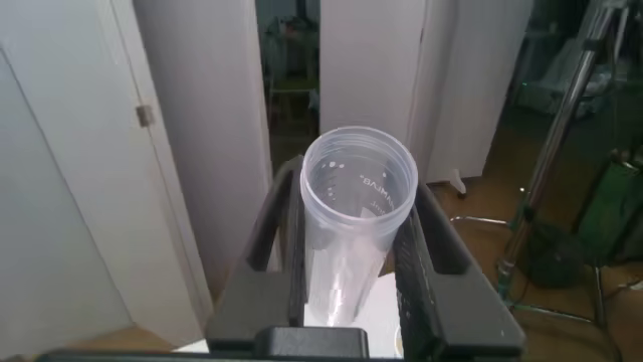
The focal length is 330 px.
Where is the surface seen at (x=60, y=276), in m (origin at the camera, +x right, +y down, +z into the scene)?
(-0.831, 0.295, 1.038)

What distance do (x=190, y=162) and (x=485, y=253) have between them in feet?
4.320

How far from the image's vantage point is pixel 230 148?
957 millimetres

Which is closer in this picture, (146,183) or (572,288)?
(146,183)

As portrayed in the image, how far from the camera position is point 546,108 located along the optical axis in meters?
2.999

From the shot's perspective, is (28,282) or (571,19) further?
(571,19)

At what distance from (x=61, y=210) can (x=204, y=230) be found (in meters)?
0.425

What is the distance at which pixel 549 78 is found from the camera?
2.966 meters

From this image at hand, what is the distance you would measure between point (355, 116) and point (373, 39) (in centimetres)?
29.9

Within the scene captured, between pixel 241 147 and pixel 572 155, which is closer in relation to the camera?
pixel 241 147

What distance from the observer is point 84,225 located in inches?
39.01

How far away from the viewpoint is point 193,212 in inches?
45.34

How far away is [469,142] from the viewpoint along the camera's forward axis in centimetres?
185.9

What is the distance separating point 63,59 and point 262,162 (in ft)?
1.660

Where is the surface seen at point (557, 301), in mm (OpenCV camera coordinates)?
(951, 466, 1288)

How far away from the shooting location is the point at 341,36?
115.4 cm

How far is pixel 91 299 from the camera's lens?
112.3cm
